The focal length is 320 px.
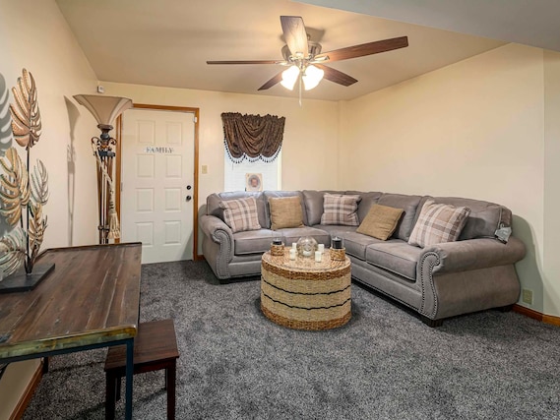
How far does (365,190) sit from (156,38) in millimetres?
3221

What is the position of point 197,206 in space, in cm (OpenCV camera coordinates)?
(-116, -6, 453)

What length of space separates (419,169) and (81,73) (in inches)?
144

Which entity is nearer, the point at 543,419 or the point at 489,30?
the point at 543,419

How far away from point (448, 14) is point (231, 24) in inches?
60.5

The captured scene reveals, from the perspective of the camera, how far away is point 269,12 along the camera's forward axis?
229cm

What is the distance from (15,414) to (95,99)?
219 centimetres

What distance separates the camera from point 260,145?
4642mm

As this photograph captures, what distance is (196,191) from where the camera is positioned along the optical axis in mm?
4510

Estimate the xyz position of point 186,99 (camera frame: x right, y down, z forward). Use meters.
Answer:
(-1.27, -1.51, 4.40)

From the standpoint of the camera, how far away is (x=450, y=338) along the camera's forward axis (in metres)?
2.25

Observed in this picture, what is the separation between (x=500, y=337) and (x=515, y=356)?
251 millimetres

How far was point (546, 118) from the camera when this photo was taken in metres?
2.49

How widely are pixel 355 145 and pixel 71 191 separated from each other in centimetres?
373

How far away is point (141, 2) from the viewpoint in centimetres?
222

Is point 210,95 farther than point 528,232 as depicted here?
Yes

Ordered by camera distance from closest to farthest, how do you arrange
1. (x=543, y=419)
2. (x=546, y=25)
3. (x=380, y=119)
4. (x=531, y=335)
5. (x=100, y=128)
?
(x=543, y=419), (x=546, y=25), (x=531, y=335), (x=100, y=128), (x=380, y=119)

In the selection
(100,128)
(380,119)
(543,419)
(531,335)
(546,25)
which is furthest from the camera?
(380,119)

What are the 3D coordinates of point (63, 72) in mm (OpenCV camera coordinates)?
(-1588, -1013, 2399)

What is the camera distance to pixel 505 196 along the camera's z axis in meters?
2.80

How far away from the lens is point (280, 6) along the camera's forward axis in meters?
2.20

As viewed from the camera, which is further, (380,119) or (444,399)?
(380,119)

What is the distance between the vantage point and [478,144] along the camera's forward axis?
3023 millimetres
